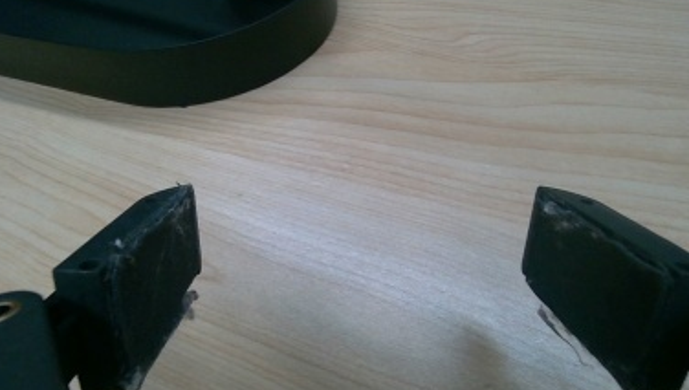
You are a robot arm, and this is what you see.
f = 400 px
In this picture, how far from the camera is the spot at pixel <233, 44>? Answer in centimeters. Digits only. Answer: 16
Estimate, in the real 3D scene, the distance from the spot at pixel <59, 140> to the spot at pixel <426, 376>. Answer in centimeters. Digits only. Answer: 18
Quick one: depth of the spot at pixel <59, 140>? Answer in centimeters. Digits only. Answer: 17
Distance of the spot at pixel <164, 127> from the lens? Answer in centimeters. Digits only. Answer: 17
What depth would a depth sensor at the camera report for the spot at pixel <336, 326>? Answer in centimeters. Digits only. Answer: 12
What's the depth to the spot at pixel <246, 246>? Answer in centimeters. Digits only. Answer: 14
